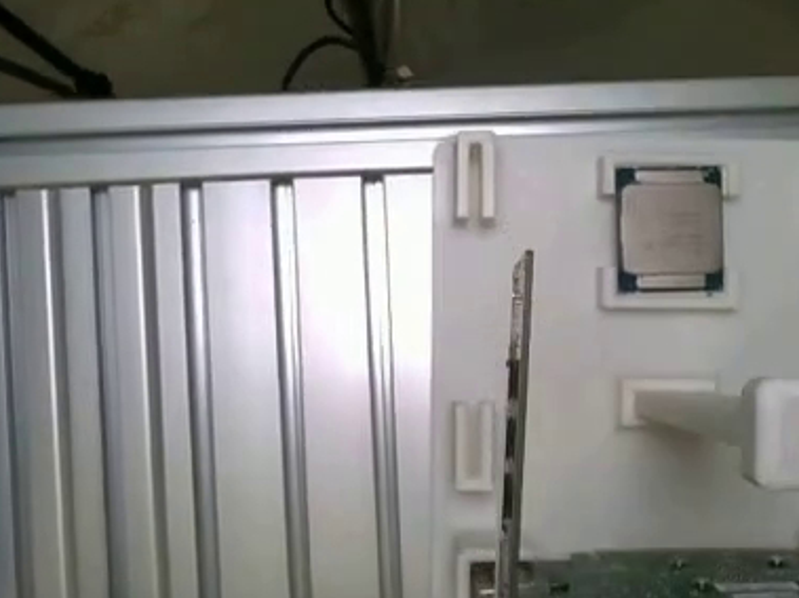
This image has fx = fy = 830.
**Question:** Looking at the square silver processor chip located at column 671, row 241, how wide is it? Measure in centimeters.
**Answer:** Approximately 4.3 cm

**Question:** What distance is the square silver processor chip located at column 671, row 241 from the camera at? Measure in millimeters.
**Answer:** Approximately 344 mm

